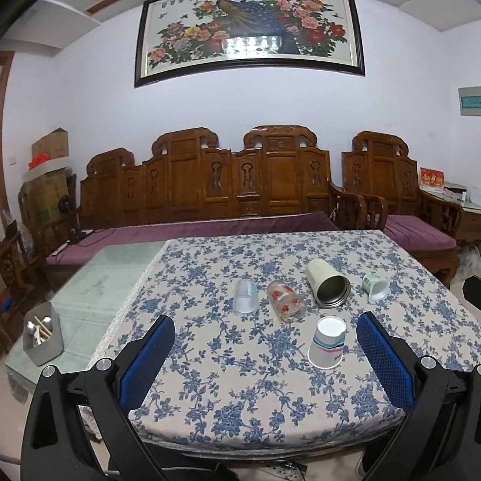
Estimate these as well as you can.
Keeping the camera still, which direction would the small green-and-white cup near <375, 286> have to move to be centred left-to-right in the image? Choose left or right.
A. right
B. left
B
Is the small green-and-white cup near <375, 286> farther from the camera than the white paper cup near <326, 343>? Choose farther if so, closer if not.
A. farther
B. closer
A
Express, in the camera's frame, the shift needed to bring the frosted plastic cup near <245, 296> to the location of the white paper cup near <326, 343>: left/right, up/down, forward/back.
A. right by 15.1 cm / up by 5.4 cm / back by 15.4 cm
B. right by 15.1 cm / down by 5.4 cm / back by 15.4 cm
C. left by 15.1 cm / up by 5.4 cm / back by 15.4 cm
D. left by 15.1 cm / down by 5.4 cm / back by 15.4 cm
B
